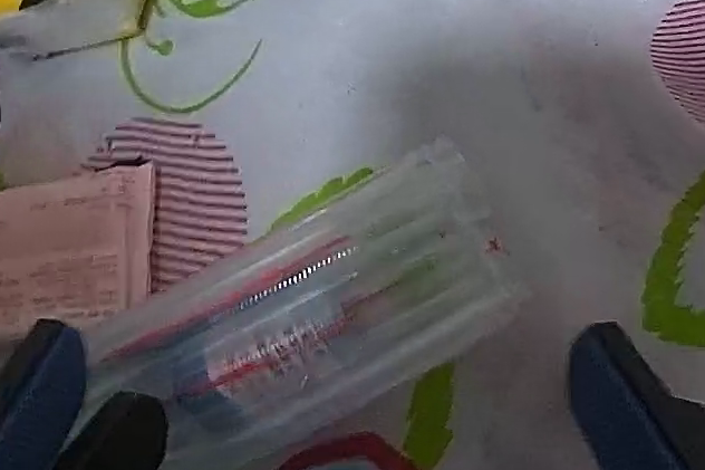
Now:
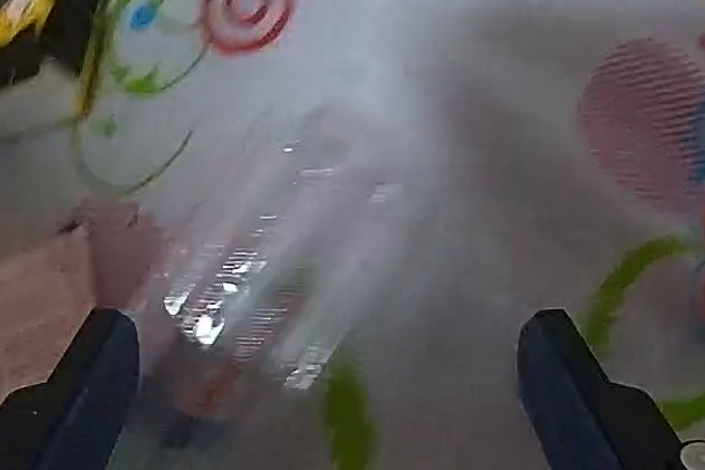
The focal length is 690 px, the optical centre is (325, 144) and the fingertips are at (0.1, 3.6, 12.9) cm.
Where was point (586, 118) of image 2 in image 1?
[656, 56]
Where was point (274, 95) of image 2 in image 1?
[348, 21]
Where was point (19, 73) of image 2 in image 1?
out of view
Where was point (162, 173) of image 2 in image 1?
[221, 94]
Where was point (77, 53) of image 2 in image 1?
out of view
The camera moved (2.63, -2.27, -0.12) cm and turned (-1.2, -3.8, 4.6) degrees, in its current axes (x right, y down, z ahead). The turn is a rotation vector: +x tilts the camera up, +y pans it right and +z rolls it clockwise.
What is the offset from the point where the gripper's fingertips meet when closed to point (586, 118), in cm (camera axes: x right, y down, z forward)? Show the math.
Match in image 1: (656, 56)
Lens distortion: too large to triangulate
Depth by eye ≈ 13.2 cm
Right of the camera ≈ 5.3 cm
Down from the camera ≈ -0.5 cm
From the fingertips = (right, down, depth) − fingertips = (5.3, -0.5, 13.2) − (0.1, 3.6, 12.9) = (5.2, -4.1, 0.3) cm
Between the fingers? no
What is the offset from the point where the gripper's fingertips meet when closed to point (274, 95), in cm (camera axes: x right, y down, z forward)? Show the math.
Match in image 1: (348, 21)
Lens distortion: small
With the camera's turn undone = (348, 21) rotated by (1.2, 3.8, -4.6) degrees = (383, 2)
Shift in x = 383 − 274 = 109 px
Pixels from centre = 383 − 325 = 58 px
Depth = (focal length × move right − pixels from centre × move ahead) ÷ shift = (690 × 2.63 − 58 × (-0.12)) ÷ 109 = (1814.7 − (-6.96)) ÷ 109 = 1821.66 ÷ 109 = 16.7 cm
Right of the camera = (x − centre x) × depth ÷ focal length = (274 − 325) × 16.7 ÷ 690 = -1.2 cm
Down from the camera = (y − centre y) × depth ÷ focal length = (95 − 144) × 16.7 ÷ 690 = -1.2 cm
From the fingertips = (right, down, depth) − fingertips = (-1.2, -1.2, 16.7) − (0.1, 3.6, 12.9) = (-1.3, -4.8, 3.8) cm
Between the fingers? no
